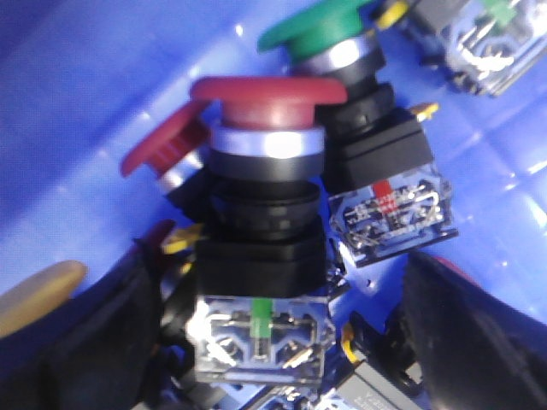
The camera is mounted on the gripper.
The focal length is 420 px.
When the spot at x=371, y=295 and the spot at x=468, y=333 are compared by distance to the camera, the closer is the spot at x=468, y=333.
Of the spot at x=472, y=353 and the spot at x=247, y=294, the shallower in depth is the spot at x=472, y=353.
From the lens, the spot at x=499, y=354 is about 0.07 meters away.
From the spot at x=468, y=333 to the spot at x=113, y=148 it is 0.13 meters.
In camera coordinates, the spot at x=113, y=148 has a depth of 0.16 meters.
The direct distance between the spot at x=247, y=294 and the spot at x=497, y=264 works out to 0.10 meters.
